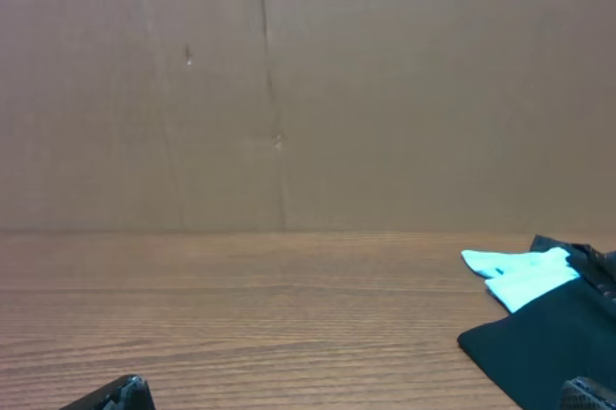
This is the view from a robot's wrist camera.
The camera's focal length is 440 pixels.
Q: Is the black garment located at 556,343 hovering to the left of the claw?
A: Nope
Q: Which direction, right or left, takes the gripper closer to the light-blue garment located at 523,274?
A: Right
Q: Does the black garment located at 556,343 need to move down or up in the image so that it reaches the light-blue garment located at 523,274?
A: Up
